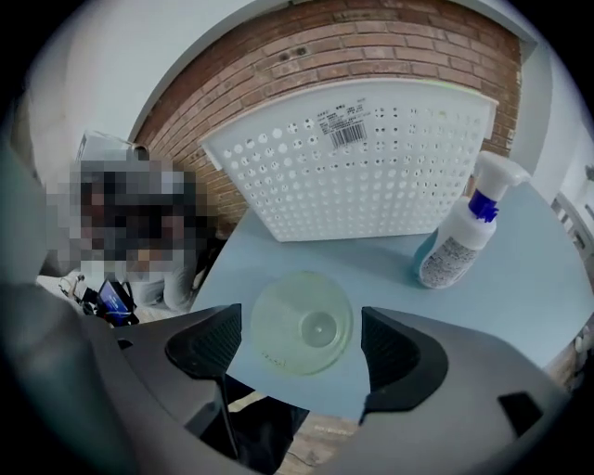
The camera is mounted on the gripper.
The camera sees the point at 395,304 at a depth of 16.2 centimetres.
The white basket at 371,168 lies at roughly 13.5 centimetres from the camera.
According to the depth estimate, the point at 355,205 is 18.1 centimetres from the camera.
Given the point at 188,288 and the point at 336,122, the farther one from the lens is the point at 188,288.
